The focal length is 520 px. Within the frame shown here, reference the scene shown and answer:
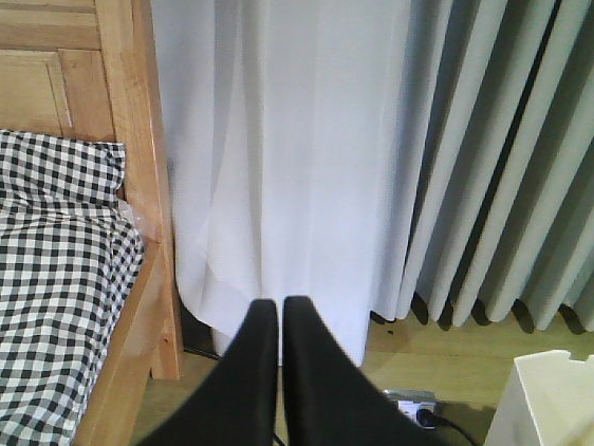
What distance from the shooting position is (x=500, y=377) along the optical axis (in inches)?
50.48

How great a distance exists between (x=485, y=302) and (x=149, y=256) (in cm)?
89.1

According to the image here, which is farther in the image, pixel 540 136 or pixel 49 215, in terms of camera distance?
pixel 540 136

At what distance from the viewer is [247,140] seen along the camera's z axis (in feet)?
3.02

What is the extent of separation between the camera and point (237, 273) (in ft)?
3.39

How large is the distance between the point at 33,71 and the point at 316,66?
1.448 ft

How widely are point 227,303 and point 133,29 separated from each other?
0.55 metres

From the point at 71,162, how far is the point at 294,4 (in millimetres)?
428

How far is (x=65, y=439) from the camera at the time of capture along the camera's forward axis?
0.56m

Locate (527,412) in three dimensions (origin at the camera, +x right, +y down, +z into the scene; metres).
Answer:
(0.276, 0.226, 0.651)

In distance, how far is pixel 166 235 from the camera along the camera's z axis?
0.96 meters

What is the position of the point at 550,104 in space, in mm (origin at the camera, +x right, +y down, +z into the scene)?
(479, -226, 1008)

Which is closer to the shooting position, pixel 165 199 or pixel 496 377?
pixel 165 199

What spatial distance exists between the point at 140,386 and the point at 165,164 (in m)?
0.37

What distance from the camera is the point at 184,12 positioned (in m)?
0.85

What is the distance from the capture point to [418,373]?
1274 mm

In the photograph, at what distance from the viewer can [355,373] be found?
0.09m

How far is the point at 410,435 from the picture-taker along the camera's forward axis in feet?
0.23

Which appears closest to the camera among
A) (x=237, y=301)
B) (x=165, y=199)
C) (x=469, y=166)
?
(x=165, y=199)

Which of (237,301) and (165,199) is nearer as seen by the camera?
(165,199)

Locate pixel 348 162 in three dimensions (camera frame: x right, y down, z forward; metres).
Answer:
(0.094, -0.111, 0.953)

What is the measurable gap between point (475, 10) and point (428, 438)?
0.97 m

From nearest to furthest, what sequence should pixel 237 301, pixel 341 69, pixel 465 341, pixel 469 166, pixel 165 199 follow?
pixel 341 69 → pixel 165 199 → pixel 237 301 → pixel 469 166 → pixel 465 341
